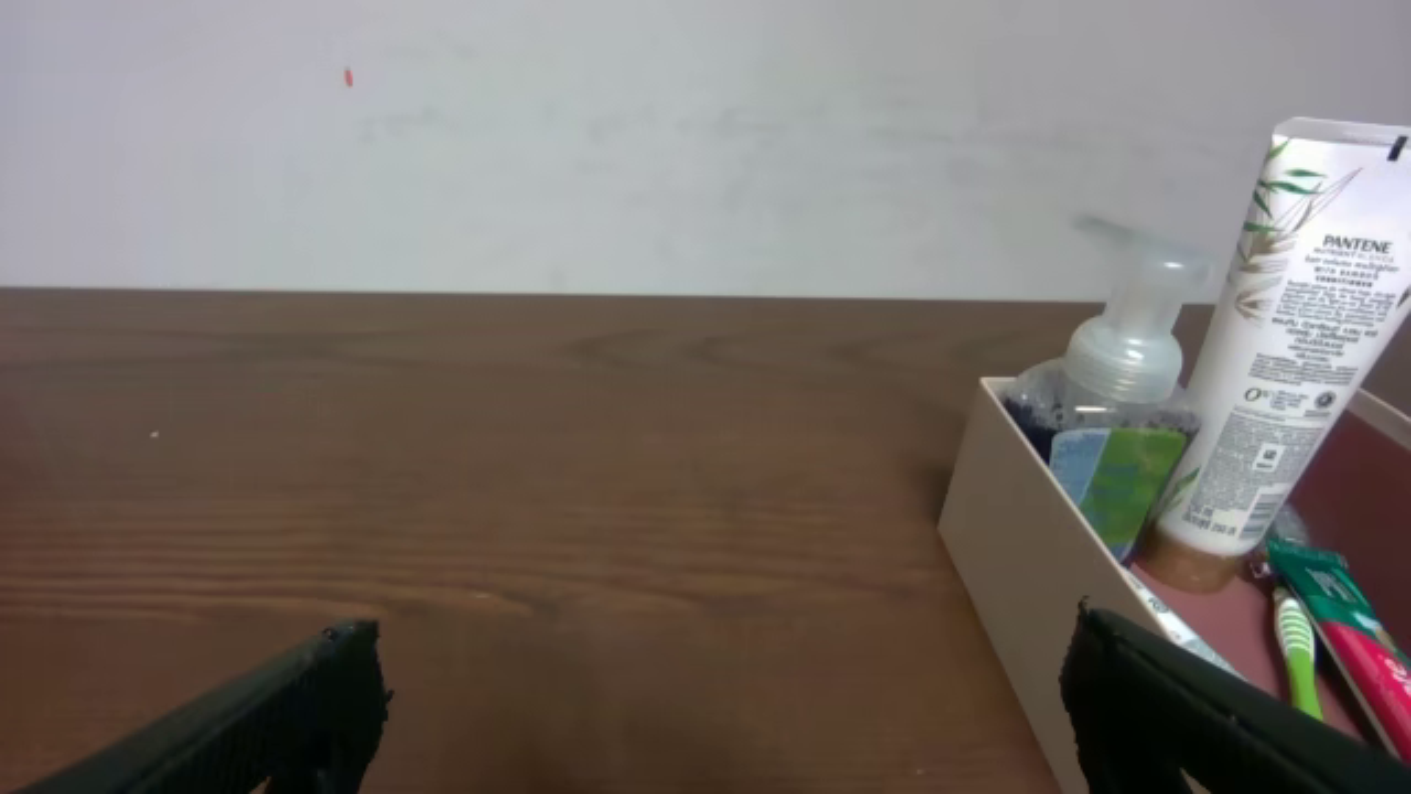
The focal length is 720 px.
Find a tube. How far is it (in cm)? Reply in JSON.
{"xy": [1310, 309], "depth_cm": 27.5}
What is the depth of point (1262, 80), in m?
0.566
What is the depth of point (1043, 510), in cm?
26.7
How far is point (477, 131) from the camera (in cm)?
53.7
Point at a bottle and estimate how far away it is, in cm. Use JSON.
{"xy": [1099, 409], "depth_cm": 28.9}
